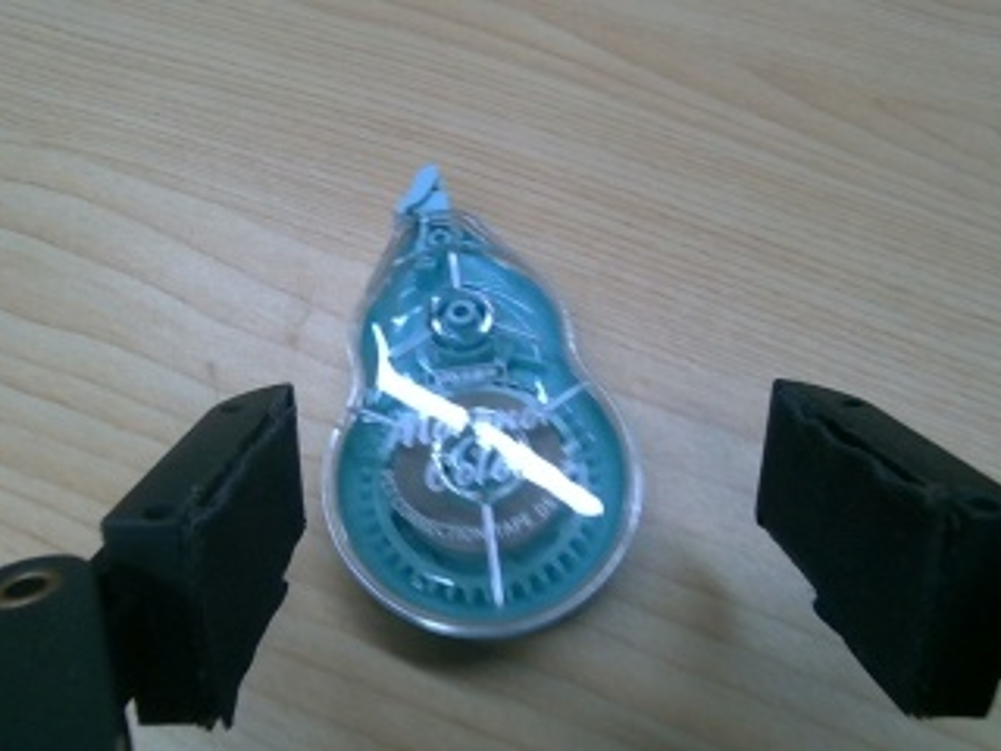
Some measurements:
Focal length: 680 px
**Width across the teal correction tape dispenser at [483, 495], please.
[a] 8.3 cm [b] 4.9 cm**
b

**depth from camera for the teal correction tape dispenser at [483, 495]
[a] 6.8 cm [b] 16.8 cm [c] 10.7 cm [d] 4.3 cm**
c

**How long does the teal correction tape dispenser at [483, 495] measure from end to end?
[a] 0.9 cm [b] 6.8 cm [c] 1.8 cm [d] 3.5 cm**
b

